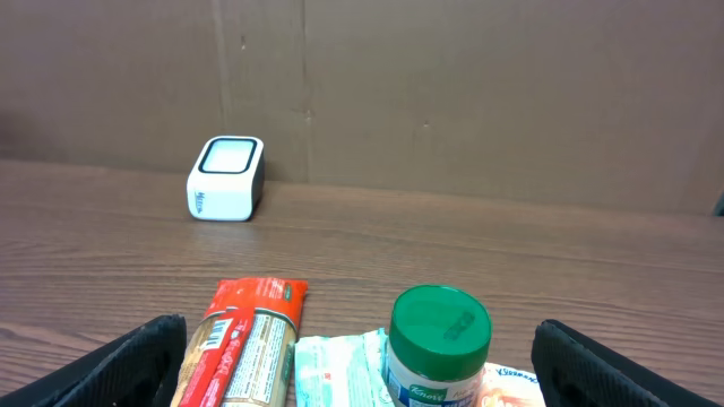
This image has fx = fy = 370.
[request] Horizontally in the photo, is the path from the round green lid near (441, 327) to the small barcode near (222, 323) to the right or to the left?
[reply] left
[request] Assess: is the round green lid near (441, 327) too wide for a finger spread of 1 inch?
[reply] yep
[request] Which way, left or right, should the pale teal packet near (337, 362) be dragged across the image to reach the small barcode near (222, 323)?
[reply] left
